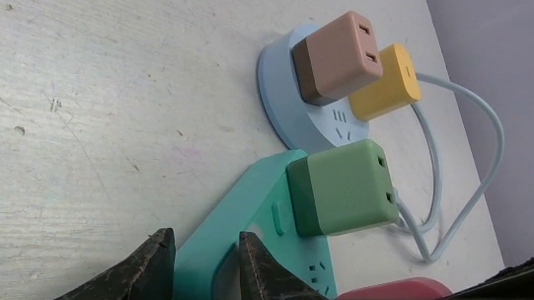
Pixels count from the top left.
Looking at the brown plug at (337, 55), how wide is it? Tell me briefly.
Approximately 5.1 centimetres.

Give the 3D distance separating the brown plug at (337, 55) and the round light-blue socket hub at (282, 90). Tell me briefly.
Just about 4.0 centimetres.

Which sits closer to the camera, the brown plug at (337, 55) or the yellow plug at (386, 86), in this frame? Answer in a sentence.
The nearer one is the brown plug.

